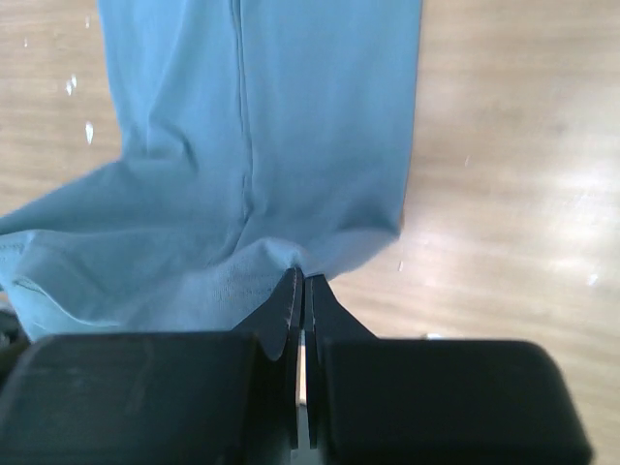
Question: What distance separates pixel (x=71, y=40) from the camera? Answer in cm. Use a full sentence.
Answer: From where the picture was taken, pixel (x=71, y=40) is about 31.8 centimetres away.

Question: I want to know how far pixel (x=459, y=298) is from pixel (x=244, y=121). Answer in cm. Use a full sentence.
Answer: Pixel (x=459, y=298) and pixel (x=244, y=121) sit about 19.5 centimetres from each other.

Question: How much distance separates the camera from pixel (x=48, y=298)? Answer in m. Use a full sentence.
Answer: Looking through the camera, pixel (x=48, y=298) is about 0.210 metres away.

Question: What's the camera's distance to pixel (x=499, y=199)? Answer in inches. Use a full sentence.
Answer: Relative to the camera, pixel (x=499, y=199) sits at a depth of 9.1 inches.

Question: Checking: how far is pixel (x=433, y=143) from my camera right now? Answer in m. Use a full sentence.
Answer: Looking through the camera, pixel (x=433, y=143) is about 0.235 metres away.

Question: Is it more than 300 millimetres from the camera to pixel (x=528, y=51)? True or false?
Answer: False.

